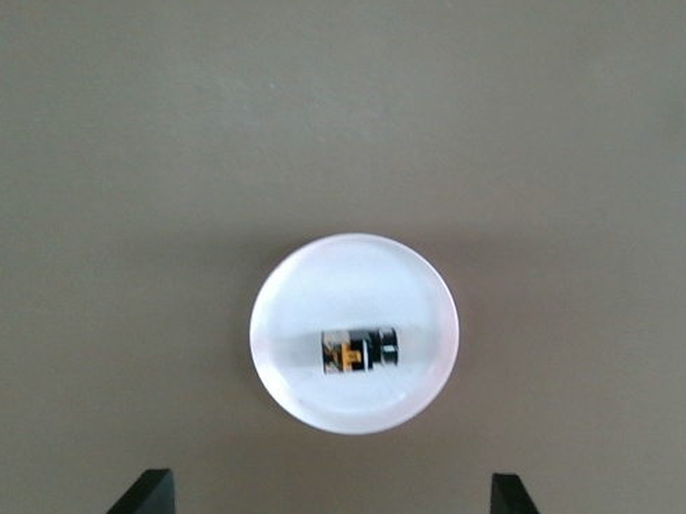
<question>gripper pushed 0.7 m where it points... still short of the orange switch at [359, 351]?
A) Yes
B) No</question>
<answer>B)</answer>
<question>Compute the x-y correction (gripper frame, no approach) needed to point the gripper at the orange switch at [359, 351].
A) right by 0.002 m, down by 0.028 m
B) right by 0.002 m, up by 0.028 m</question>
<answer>A)</answer>
